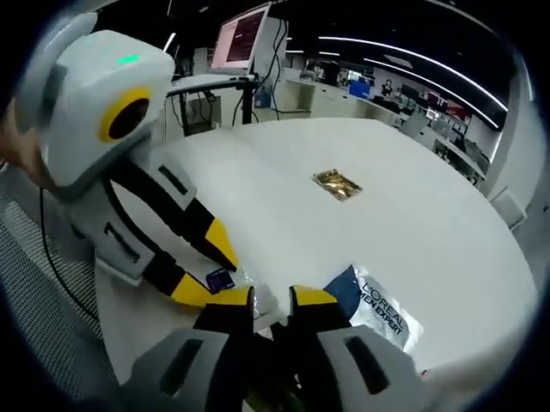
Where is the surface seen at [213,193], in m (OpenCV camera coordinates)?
(-0.080, -0.018, 0.236)

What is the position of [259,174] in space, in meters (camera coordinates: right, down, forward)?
(-0.020, -0.050, 0.279)

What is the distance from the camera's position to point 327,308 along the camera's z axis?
0.252 feet

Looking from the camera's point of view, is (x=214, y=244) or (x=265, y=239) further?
(x=265, y=239)

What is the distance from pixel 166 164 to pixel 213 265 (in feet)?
0.33

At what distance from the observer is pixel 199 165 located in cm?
28.9

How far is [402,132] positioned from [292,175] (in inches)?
77.12

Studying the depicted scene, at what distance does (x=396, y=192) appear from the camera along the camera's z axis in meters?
0.28

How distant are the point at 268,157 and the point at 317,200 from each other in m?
0.13

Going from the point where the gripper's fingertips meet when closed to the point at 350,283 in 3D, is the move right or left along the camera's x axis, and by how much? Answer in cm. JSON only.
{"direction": "right", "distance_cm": 6.3}

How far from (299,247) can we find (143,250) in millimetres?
145

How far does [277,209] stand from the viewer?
224mm

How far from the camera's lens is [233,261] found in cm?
14.8

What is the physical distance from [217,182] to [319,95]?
285.1cm

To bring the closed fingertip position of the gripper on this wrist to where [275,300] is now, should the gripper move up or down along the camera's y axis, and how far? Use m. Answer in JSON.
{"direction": "down", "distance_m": 0.025}

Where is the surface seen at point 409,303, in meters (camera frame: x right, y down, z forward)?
(0.146, 0.104, 0.132)

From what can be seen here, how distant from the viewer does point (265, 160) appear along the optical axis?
31.4cm

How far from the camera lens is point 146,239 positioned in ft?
0.31

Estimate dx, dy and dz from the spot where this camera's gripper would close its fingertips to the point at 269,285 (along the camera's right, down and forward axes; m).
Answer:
(-0.014, 0.014, 0.023)

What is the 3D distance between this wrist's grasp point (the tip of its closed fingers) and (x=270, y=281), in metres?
0.03

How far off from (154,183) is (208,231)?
5.4cm

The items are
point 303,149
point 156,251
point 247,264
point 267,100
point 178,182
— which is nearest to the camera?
point 156,251

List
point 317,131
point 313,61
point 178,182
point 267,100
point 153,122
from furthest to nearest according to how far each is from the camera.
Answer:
point 313,61
point 267,100
point 317,131
point 178,182
point 153,122

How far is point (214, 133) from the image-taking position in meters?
0.40

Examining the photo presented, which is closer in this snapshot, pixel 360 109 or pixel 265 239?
pixel 265 239

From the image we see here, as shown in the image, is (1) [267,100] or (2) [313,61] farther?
(2) [313,61]

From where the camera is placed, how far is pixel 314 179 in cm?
28.0
